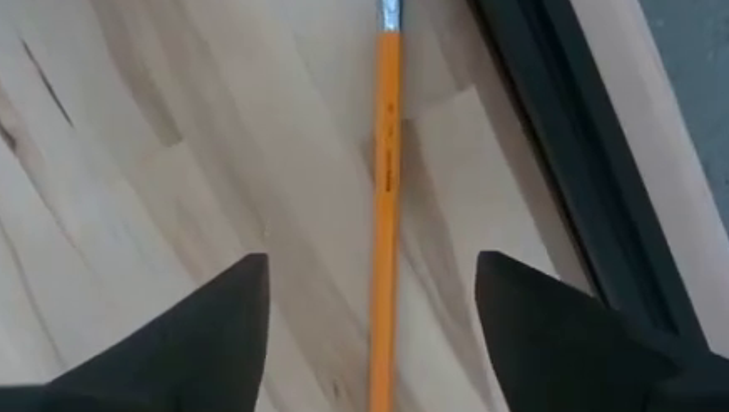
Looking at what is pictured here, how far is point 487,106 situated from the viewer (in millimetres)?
170

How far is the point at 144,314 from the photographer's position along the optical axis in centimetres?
18.0

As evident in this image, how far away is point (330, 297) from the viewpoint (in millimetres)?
182

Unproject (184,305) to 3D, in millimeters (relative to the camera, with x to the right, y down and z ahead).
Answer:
(-27, 15, 80)

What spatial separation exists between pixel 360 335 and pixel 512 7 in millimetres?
112

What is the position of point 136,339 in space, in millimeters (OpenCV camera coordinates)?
(-30, 17, 69)

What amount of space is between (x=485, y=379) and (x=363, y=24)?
0.406 feet

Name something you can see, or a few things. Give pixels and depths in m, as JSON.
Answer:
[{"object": "black frame rail", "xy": [537, 74], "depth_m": 0.155}]

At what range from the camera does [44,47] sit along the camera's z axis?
0.159m

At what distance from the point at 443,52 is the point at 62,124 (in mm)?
122

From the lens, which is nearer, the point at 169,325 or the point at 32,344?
the point at 169,325

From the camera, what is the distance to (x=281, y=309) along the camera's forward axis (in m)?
0.182

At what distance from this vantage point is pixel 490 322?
10.2 centimetres

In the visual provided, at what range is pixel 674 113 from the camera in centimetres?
17.5

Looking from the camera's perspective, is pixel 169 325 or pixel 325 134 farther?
pixel 325 134

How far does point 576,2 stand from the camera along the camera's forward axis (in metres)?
0.163

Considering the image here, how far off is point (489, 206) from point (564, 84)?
44 millimetres
